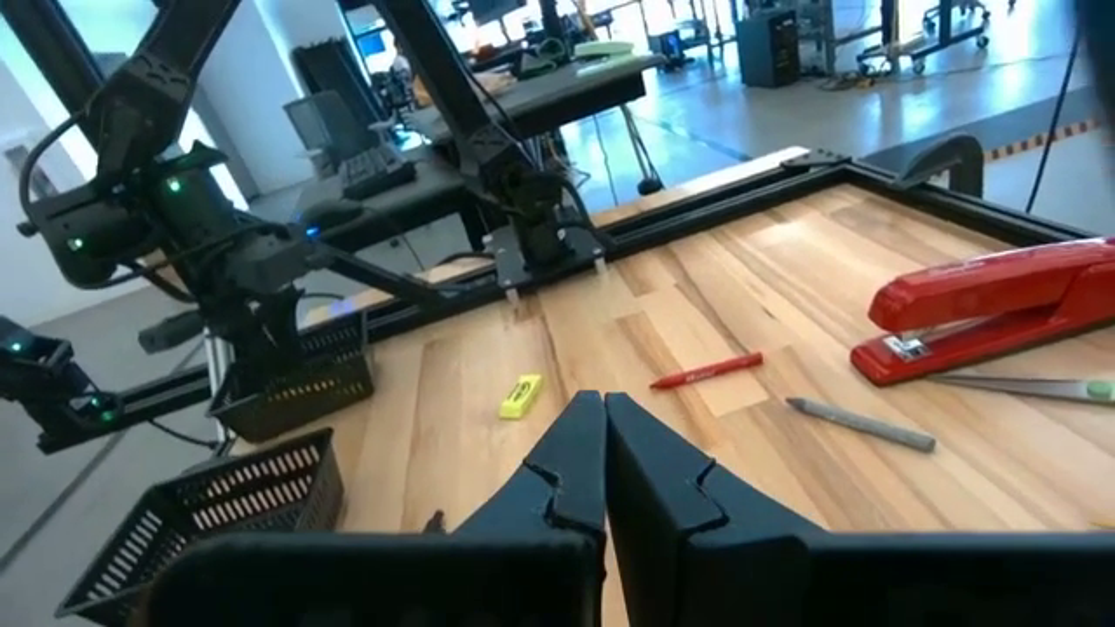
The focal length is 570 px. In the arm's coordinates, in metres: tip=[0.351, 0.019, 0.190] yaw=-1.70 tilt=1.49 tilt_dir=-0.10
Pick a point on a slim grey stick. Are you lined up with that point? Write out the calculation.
Slim grey stick: at (864, 424)
Spot straight below the gripper: below the image
Error right in the image ≈ 0.129 m
Error up in the image ≈ 0.189 m
Image right, in the arm's axes = (cos(yaw), sin(yaw)) = (cos(-1.70), sin(-1.70)) = (-0.129, -0.992)
Image up, in the arm's axes = (-sin(yaw), cos(yaw)) = (0.992, -0.129)
Move = error right × image right + error up × image up = 0.129 × (-0.129, -0.992) + 0.189 × (0.992, -0.129) = (0.171, -0.152) m
Target = tip + move = (0.351, 0.019) + (0.171, -0.152) = (0.522, -0.133) m
Distance to move = √(0.171² + (-0.152)²) = 0.229 m
Lined up (within 0.02 m)? 0.229 ≥ 0.02, so no
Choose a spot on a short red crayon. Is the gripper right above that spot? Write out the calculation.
Short red crayon: at (708, 370)
Spot straight below the gripper: below the image
Error right in the image ≈ 0.055 m
Error up in the image ≈ 0.281 m
Image right, in the arm's axes = (cos(yaw), sin(yaw)) = (cos(-1.70), sin(-1.70)) = (-0.129, -0.992)
Image up, in the arm's axes = (-sin(yaw), cos(yaw)) = (0.992, -0.129)
Move = error right × image right + error up × image up = 0.055 × (-0.129, -0.992) + 0.281 × (0.992, -0.129) = (0.272, -0.091) m
Target = tip + move = (0.351, 0.019) + (0.272, -0.091) = (0.623, -0.072) m
Distance to move = √(0.272² + (-0.091)²) = 0.287 m
Lined up (within 0.02 m)? 0.287 ≥ 0.02, so no
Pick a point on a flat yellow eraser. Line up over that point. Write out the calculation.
Flat yellow eraser: at (520, 396)
Spot straight below the gripper: below the image
Error right in the image ≈ -0.098 m
Error up in the image ≈ 0.312 m
Image right, in the arm's axes = (cos(yaw), sin(yaw)) = (cos(-1.70), sin(-1.70)) = (-0.129, -0.992)
Image up, in the arm's axes = (-sin(yaw), cos(yaw)) = (0.992, -0.129)
Move = error right × image right + error up × image up = -0.098 × (-0.129, -0.992) + 0.312 × (0.992, -0.129) = (0.322, 0.057) m
Target = tip + move = (0.351, 0.019) + (0.322, 0.057) = (0.673, 0.076) m
Distance to move = √(0.322² + 0.057²) = 0.327 m
Lined up to begin with (within 0.02 m)? 0.327 ≥ 0.02, so no
